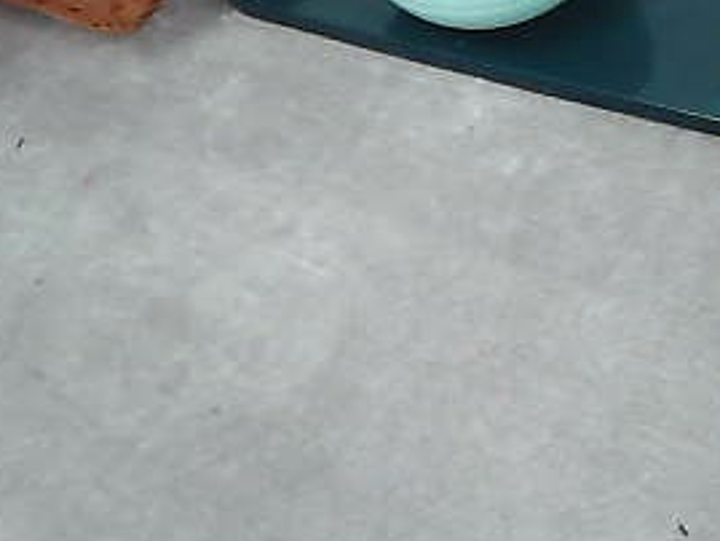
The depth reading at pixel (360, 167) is 47.2 centimetres.
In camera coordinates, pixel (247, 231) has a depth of 46.8 centimetres.
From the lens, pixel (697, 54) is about 45.7 centimetres away.
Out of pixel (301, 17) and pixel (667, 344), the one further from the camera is pixel (301, 17).
